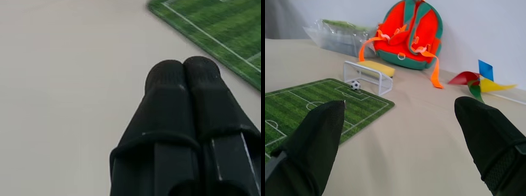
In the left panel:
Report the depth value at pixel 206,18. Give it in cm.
27.1 centimetres.
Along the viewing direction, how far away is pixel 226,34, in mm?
253 millimetres.
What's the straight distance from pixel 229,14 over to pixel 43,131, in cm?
17.6 centimetres.
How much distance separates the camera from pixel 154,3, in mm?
294 millimetres.
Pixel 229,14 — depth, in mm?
273 millimetres.
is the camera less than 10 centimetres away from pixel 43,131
No.
